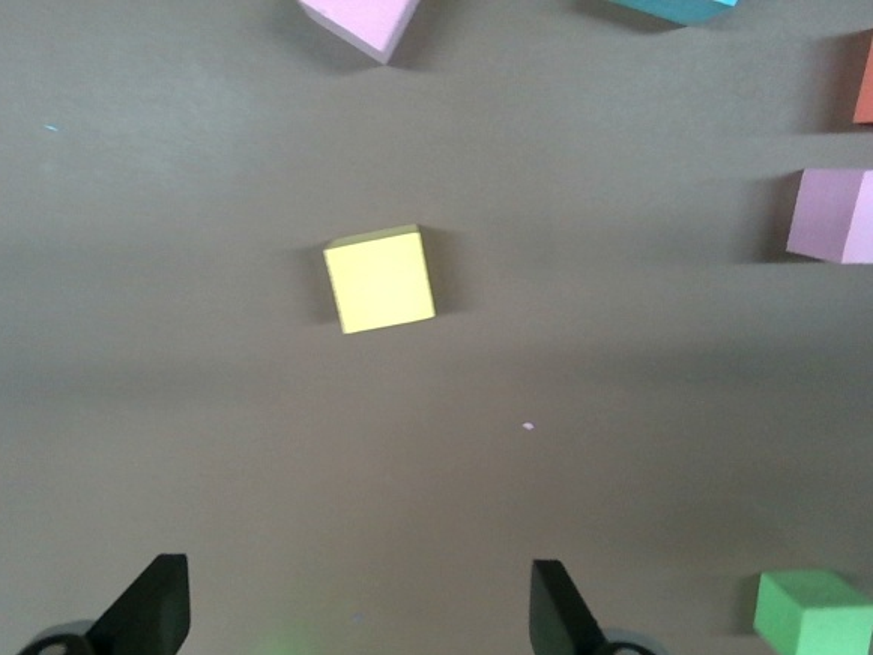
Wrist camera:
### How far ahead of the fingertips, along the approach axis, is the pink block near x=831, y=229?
~24.4 cm.

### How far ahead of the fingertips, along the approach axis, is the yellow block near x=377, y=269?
~24.1 cm.

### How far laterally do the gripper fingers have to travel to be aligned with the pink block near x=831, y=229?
Right: 30.7 cm.

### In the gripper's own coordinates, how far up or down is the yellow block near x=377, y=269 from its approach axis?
Up: 10.7 cm.

